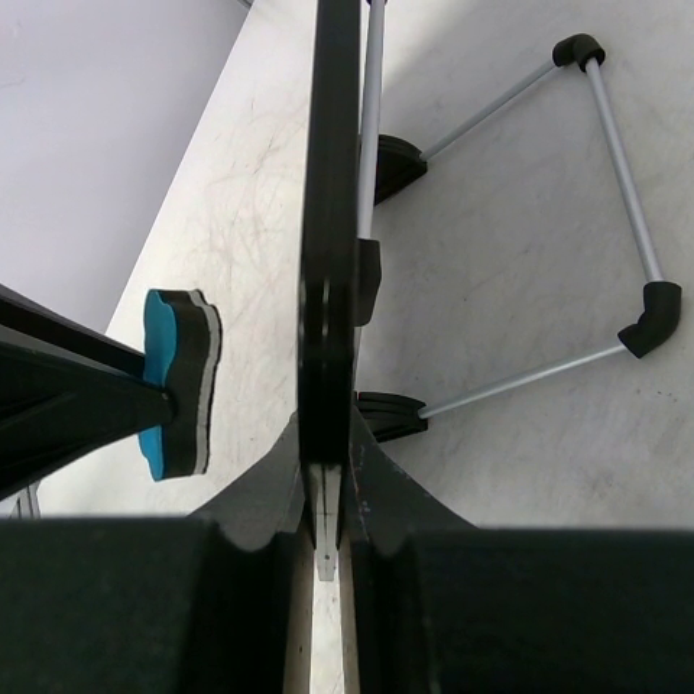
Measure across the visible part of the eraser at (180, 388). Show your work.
True size ≈ 7.0 cm
Edge pixels: (177, 477), (184, 290)
Size in the image = √((184 − 177)² + (477 − 290)²) = 187 px
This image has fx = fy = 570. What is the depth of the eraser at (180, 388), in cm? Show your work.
Depth = focal length × true size ÷ size in the image = 570 × 7.0 ÷ 187 = 21.3 cm
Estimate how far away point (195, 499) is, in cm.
39.0
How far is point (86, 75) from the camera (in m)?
0.682
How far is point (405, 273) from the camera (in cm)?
29.8
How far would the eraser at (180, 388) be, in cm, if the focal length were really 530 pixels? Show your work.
Depth = focal length × true size ÷ size in the image = 530 × 7.0 ÷ 187 = 19.8 cm
